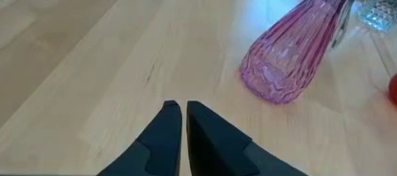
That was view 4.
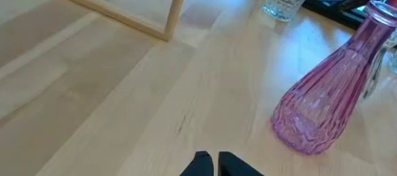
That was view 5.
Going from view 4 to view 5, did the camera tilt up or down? up
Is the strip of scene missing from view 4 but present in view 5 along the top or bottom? top
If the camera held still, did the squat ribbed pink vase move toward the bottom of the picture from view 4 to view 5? yes
